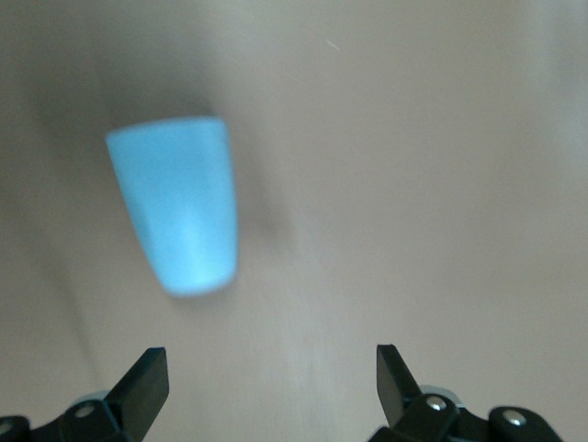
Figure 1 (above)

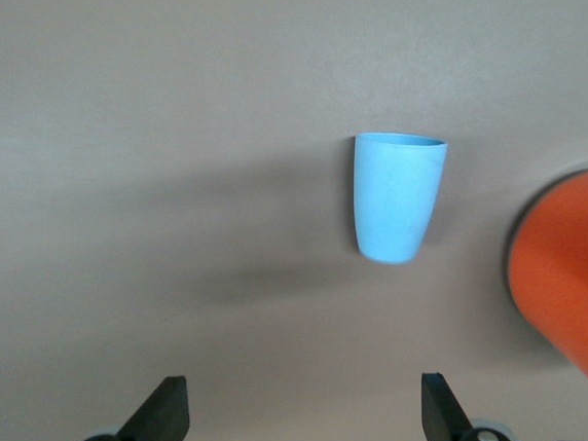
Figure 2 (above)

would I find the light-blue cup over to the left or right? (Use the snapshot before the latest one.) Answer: left
